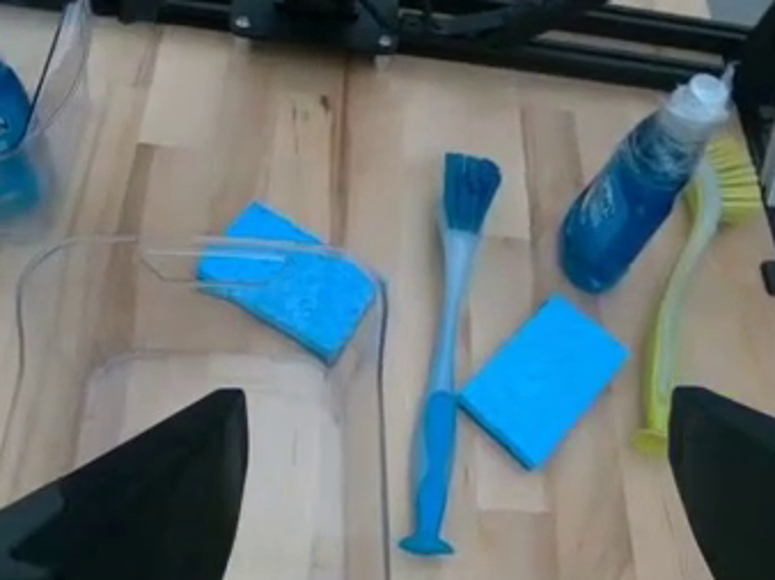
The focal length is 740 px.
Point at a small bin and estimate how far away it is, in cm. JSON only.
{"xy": [134, 335], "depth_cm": 44.1}
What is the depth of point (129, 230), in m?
0.474
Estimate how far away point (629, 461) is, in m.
0.456
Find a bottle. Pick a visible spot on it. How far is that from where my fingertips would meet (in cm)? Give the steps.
Where the fingertips would meet: at (467, 428), depth ~ 11.0 cm
Bottle: at (617, 212), depth ~ 45.1 cm
Forward = object depth - fingertip depth = 45.1 - 11.0 = 34.1 cm
Right of the fingertips ~ 12.3 cm
Down from the fingertips ~ -7.2 cm
Distance = sqrt(forward**2 + right**2 + down**2) = sqrt(34.1**2 + 12.3**2 + (-7.2)**2) = 37.0 cm
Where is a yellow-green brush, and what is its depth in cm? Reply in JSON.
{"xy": [725, 200], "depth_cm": 54.3}
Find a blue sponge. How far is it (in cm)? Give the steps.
Pixel: (546, 372)
Edge pixels: (505, 347), (583, 414)
Size in pixels = sqrt((583 - 505)**2 + (414 - 347)**2) = 103 px
Physical size ~ 6.2 cm
Depth = focal length * physical size / size in pixels = 740 * 6.2 / 103 = 44.5 cm
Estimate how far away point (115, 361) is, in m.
0.432
